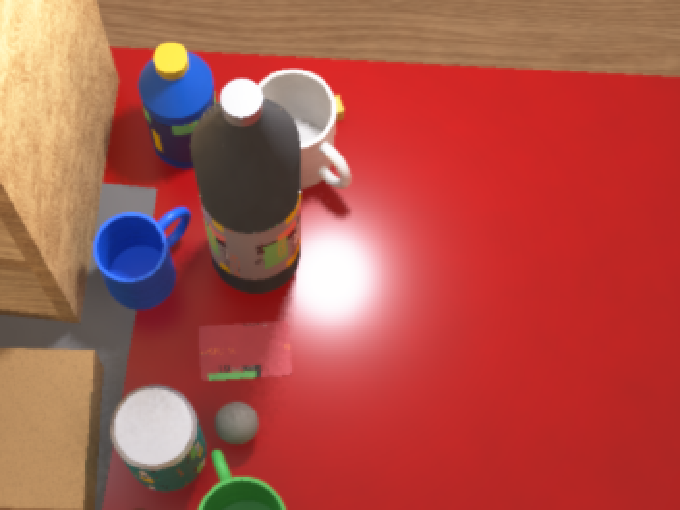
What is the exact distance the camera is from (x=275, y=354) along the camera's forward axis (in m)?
1.182

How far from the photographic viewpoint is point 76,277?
1155 millimetres

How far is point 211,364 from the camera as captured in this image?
1177 millimetres

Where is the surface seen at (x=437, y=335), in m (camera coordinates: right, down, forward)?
(0.093, 0.077, 1.194)

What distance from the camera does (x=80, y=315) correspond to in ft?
3.889

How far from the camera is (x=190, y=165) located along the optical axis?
1.242m

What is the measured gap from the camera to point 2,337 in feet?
3.873

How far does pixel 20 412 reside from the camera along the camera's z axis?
43.06 inches

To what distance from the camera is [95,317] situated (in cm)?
119.0

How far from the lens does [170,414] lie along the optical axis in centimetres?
104.7

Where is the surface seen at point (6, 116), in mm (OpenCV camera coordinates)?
(-235, -97, 886)
